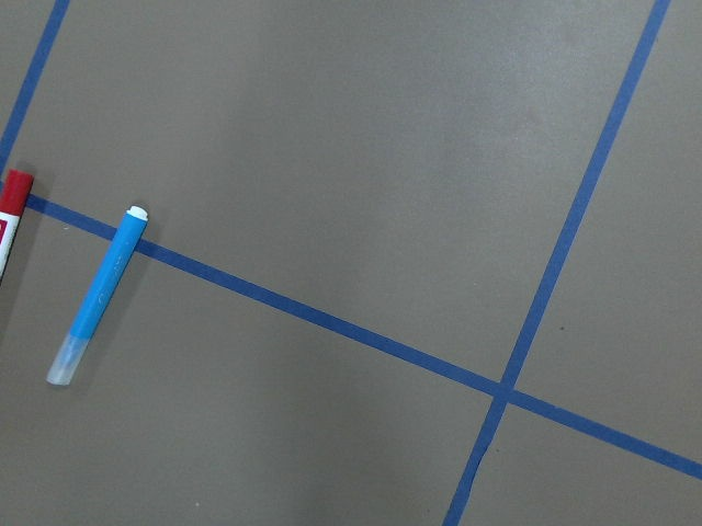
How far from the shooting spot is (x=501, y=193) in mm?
354

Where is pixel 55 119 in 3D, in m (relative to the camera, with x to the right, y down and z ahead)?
(-0.213, -0.102, 0.363)

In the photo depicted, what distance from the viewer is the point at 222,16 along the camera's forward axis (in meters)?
0.362

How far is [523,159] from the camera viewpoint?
35.4 cm

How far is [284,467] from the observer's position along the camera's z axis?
354 mm

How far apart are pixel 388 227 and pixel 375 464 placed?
165 mm

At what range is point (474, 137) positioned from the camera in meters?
0.356

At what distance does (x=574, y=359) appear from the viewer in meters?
0.350

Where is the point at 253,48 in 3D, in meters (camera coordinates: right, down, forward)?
(-0.070, -0.152, 0.361)

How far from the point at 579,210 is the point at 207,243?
0.859 ft

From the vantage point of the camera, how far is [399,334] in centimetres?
35.4

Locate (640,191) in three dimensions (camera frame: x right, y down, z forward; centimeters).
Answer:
(20.1, -4.9, 35.2)

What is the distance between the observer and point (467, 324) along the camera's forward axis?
35.3 centimetres

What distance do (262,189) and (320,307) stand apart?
0.093 m

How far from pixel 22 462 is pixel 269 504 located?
178 mm

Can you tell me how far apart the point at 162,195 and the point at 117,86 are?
0.086 meters

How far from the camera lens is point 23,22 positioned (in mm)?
366

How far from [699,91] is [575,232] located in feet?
0.435
